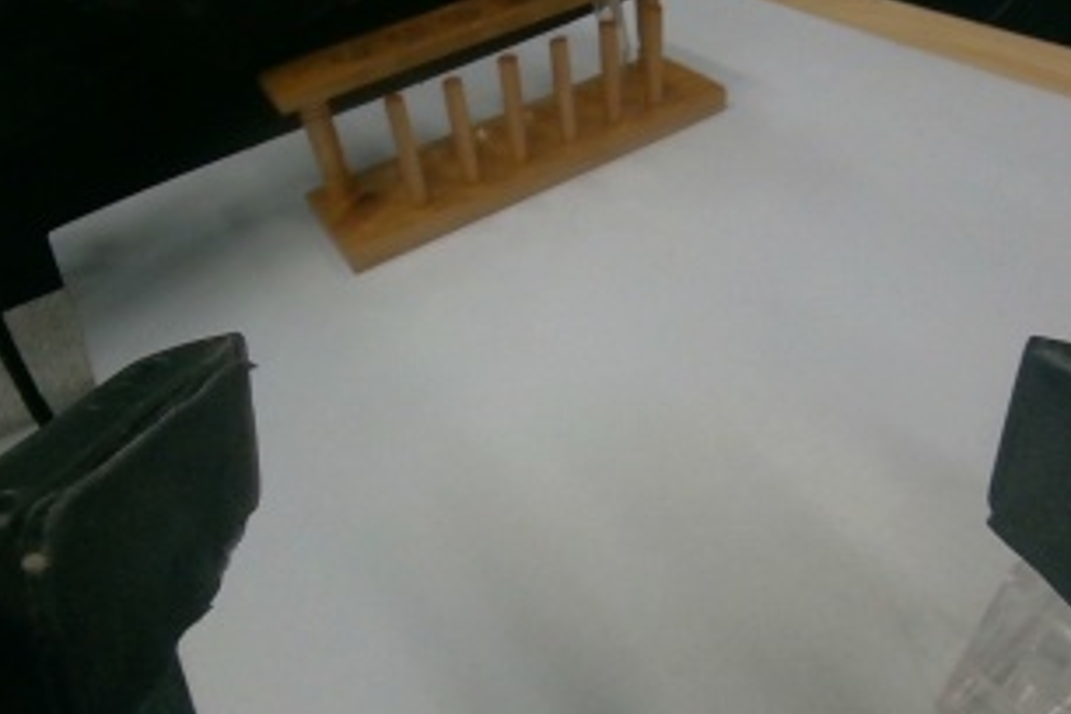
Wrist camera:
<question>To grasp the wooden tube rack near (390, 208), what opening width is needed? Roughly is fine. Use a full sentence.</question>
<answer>Side to side, the width of the wooden tube rack near (390, 208) is about 10 centimeters.</answer>
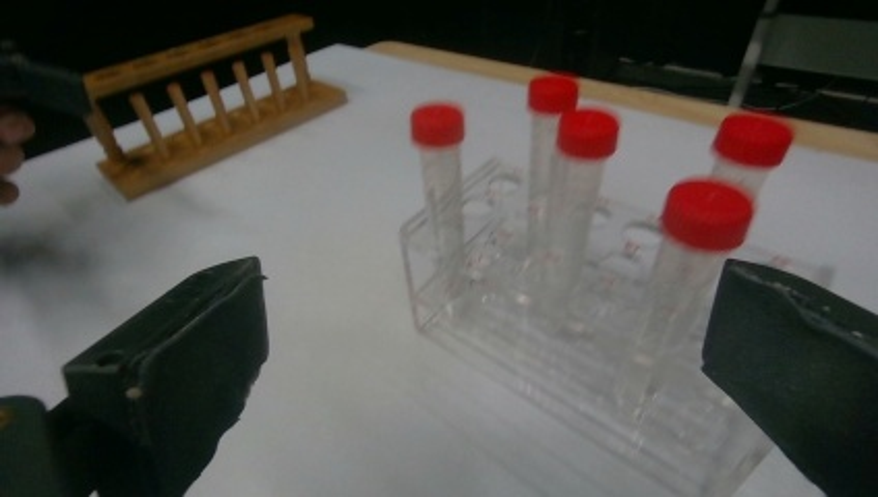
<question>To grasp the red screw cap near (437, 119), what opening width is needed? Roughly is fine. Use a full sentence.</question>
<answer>Side to side, the width of the red screw cap near (437, 119) is about 2 centimeters.</answer>
